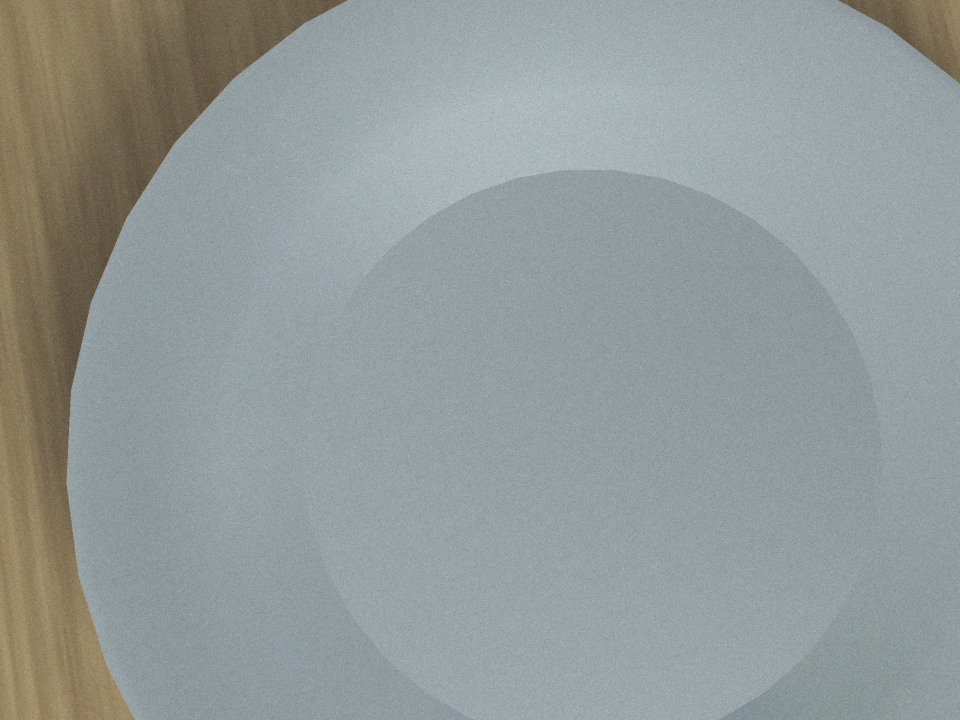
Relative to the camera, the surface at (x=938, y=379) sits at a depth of 36.6cm.
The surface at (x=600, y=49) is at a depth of 37.4cm.
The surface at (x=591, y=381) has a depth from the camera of 37.1cm.
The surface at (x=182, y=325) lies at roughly 36.1cm from the camera.
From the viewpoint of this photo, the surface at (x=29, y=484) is 37.1cm away.
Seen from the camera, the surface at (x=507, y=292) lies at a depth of 37.4cm.
